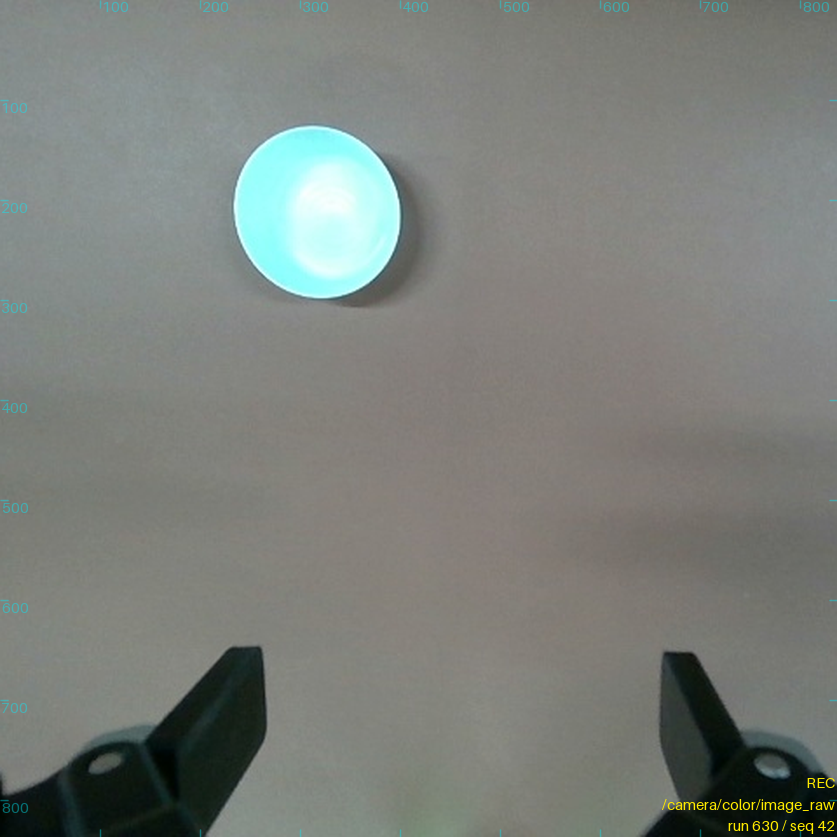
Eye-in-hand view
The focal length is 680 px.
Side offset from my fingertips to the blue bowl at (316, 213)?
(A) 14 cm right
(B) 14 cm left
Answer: B
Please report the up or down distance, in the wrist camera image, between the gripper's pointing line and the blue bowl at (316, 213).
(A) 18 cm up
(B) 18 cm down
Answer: A
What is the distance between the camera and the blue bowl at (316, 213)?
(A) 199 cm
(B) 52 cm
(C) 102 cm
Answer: B
